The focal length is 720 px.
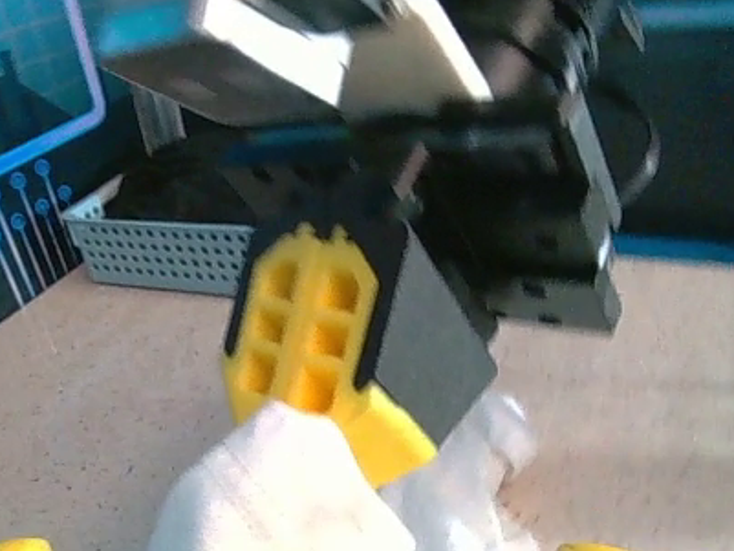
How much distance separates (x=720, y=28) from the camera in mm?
648

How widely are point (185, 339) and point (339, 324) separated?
1.710 feet

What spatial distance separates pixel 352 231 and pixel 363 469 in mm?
56

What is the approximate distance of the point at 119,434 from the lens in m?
0.54

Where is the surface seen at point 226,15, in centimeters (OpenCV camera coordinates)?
(-2.6, -4.8, 13.3)

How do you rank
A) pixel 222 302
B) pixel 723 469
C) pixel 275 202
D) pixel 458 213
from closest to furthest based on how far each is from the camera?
pixel 458 213 < pixel 275 202 < pixel 723 469 < pixel 222 302

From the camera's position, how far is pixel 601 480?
1.528ft

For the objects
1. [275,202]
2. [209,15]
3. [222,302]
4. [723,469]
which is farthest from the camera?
[222,302]

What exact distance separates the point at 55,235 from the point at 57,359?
0.20m

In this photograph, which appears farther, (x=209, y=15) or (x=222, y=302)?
(x=222, y=302)

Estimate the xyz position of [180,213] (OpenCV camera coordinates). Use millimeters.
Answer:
(-198, -66, 745)

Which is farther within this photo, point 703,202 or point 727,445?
point 703,202

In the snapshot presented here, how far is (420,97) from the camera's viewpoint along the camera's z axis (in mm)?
181

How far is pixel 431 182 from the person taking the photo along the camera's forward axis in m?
0.18

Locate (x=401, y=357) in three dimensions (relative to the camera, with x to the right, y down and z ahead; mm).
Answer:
(7, 18, 160)

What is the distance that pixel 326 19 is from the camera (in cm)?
14.6

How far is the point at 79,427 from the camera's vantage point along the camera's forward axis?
1.820 feet

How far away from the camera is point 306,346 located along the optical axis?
0.17 meters

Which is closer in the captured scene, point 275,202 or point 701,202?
point 275,202

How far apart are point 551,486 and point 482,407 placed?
0.07 m

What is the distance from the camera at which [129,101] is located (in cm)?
87.2

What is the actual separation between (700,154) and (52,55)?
665 mm

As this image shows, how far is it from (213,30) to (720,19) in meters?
0.63
